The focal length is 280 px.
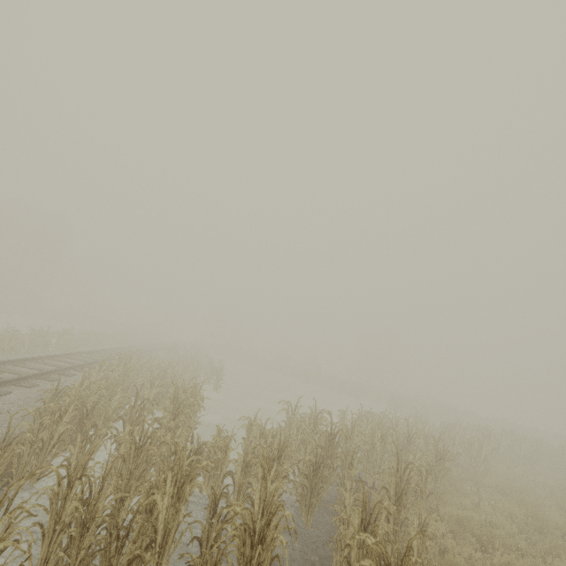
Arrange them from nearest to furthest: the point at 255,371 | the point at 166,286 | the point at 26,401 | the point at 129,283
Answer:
the point at 26,401 < the point at 255,371 < the point at 129,283 < the point at 166,286

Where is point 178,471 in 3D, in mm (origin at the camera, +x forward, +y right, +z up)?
(3975, -1472, -2652)

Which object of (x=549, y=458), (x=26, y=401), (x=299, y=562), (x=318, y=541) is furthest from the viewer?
(x=549, y=458)

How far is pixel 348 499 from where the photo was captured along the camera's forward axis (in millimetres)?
6137

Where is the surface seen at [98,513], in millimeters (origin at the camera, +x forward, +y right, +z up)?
(3832, -2497, -3120)

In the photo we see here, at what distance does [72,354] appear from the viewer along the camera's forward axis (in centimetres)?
1470

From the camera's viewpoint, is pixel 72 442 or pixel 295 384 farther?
pixel 295 384

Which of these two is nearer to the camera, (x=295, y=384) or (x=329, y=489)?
(x=329, y=489)

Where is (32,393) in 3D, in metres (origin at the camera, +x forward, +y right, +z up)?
(8.21, -7.27, -3.22)

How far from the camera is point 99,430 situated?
221 inches

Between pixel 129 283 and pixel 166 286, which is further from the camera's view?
pixel 166 286

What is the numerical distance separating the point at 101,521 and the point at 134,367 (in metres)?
8.36

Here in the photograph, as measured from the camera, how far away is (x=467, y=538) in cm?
680

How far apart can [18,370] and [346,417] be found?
13.3m

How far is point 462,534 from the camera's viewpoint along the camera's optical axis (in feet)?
22.8

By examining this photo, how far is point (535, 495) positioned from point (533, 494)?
5 cm

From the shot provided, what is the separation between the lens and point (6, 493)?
2846 millimetres

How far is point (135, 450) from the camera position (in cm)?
525
